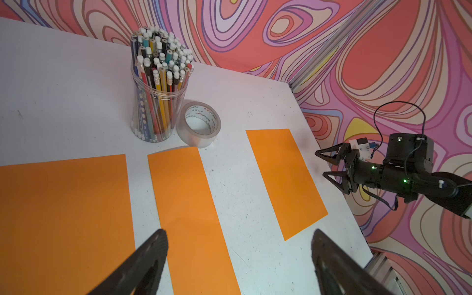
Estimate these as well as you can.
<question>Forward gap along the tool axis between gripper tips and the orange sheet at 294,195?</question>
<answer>30.7 cm.</answer>
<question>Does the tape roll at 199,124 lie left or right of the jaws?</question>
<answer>Left.</answer>
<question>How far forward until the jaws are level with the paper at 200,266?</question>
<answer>10.9 cm.</answer>
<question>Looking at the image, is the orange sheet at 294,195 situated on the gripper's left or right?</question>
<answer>Right.</answer>
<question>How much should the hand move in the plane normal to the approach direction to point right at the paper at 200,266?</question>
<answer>6.4 cm left; 22.6 cm down.</answer>
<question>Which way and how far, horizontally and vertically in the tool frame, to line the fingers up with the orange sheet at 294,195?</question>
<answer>16.9 cm right; 25.2 cm down.</answer>
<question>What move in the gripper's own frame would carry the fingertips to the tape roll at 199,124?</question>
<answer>9.7 cm left; 6.0 cm down; 34.3 cm forward.</answer>
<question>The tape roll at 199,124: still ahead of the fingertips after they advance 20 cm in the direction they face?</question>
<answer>Yep.</answer>
